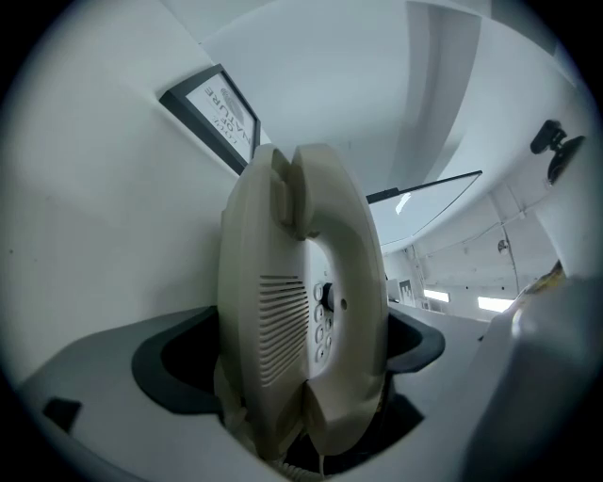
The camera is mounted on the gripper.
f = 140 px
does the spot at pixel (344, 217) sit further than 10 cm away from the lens no
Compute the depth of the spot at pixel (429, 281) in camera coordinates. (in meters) Estimated at 2.879 m.
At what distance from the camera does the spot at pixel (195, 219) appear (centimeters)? Depth: 9.7 cm.
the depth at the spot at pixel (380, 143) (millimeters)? Looks like 594 mm.
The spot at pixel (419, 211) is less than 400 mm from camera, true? no
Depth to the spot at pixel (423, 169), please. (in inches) The depth is 25.1 in.
